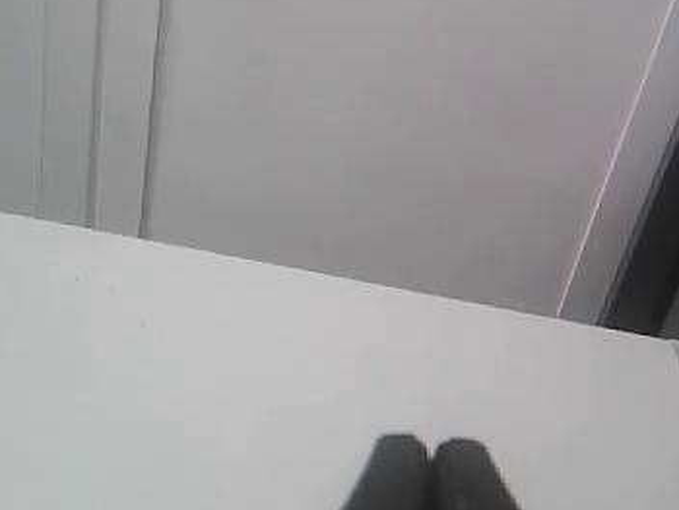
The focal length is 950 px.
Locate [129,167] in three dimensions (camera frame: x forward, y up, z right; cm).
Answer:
(119.0, 10.6, -25.3)

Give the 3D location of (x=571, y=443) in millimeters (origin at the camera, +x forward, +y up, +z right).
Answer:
(599, -120, 147)

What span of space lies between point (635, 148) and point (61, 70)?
66.4 cm

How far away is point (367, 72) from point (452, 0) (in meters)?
0.126

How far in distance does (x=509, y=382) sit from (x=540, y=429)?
0.046 m

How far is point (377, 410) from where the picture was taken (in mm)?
599

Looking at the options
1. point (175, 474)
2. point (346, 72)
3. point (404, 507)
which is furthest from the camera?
point (346, 72)

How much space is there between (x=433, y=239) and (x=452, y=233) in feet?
0.085

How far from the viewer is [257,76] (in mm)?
1104

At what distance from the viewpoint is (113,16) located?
43.18 inches

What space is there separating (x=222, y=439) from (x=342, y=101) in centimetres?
61.3

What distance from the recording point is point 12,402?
56.5cm

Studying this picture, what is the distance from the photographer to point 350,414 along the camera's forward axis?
0.594m

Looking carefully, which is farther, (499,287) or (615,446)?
(499,287)

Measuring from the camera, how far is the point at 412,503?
3.79 inches

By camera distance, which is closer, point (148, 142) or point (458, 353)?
point (458, 353)

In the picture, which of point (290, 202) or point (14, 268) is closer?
point (14, 268)

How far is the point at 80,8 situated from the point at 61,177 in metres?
0.218

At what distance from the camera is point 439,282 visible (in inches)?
47.36

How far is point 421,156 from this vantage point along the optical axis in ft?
3.659

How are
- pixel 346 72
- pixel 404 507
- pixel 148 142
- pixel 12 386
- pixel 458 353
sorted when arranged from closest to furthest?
pixel 404 507 → pixel 12 386 → pixel 458 353 → pixel 346 72 → pixel 148 142

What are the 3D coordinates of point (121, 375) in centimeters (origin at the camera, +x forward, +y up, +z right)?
(59.7, -7.3, -13.1)

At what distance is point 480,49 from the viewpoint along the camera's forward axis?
1.039 meters
